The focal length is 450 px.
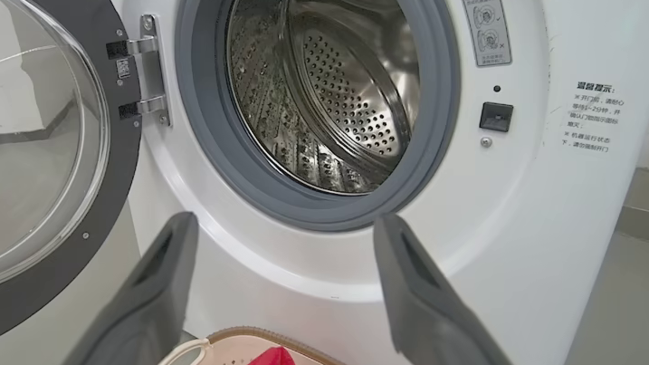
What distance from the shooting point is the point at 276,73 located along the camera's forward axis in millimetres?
831

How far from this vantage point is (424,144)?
407 mm

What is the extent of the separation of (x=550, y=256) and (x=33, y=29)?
1.719 feet

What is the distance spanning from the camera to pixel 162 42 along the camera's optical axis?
530 mm

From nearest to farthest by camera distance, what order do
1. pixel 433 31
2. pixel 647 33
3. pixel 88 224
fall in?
pixel 647 33 → pixel 433 31 → pixel 88 224

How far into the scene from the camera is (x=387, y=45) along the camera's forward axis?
770 mm

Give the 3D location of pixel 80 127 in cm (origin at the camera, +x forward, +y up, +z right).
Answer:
(48.7, 6.4, -28.4)

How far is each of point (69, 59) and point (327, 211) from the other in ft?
1.08

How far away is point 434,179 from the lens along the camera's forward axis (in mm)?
421

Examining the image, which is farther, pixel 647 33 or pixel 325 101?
pixel 325 101

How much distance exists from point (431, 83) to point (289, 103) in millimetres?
488

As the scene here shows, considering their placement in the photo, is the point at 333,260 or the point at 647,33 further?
the point at 333,260

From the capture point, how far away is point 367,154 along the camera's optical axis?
82.7 cm

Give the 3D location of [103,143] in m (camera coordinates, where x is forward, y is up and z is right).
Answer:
(0.508, 0.047, -0.266)

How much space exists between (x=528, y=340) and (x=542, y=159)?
0.17m

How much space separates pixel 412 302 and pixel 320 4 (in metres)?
0.80

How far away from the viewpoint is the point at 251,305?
0.60 meters

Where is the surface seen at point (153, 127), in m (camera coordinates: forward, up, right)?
(0.585, 0.075, -0.235)

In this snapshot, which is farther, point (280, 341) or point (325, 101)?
point (325, 101)

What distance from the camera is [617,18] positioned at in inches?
11.70

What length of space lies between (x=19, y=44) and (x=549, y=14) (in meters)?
0.47

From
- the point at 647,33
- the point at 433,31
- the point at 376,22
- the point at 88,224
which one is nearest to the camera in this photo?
the point at 647,33

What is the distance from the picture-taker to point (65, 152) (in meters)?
0.48
